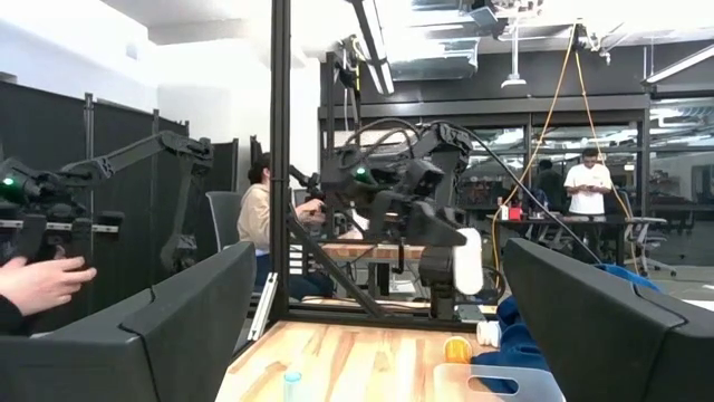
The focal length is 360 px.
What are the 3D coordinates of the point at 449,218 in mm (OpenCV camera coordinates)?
(129, 25, 500)

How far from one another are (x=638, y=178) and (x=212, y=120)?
4.752m

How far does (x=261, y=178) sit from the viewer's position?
221.7cm

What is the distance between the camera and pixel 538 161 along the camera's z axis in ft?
14.335

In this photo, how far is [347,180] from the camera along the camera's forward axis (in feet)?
1.661

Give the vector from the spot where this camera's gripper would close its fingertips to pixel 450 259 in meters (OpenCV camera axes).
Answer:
(0.181, 0.100, 0.623)

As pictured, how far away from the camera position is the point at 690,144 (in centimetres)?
412.4

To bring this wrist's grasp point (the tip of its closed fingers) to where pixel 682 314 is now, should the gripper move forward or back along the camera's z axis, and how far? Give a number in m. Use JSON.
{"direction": "back", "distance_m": 0.047}

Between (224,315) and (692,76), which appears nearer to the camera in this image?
(224,315)

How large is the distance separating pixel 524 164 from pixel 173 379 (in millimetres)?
4823

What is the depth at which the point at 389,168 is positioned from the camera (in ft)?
1.825

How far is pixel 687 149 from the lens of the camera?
4126 millimetres

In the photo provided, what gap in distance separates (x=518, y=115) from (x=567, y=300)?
4788 mm

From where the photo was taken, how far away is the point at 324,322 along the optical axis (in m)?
0.785

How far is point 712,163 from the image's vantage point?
4.062 meters

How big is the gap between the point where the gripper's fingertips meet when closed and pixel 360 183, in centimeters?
40.3

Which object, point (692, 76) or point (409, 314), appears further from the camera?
point (692, 76)

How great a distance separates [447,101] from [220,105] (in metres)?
2.615

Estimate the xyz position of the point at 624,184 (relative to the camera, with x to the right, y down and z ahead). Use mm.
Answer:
(3149, -181, 4213)

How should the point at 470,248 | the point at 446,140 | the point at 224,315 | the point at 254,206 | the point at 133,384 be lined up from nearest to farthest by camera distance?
1. the point at 133,384
2. the point at 224,315
3. the point at 470,248
4. the point at 446,140
5. the point at 254,206

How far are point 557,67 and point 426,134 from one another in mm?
4451

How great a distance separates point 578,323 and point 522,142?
4803 millimetres

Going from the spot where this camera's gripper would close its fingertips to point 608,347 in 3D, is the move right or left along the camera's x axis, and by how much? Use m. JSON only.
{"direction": "right", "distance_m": 0.038}

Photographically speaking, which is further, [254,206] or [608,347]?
[254,206]

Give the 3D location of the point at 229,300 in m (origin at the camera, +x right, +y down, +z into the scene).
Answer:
(-0.031, 0.025, 0.089)

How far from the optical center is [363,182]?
1.692ft

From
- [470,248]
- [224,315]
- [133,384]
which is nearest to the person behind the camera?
[133,384]
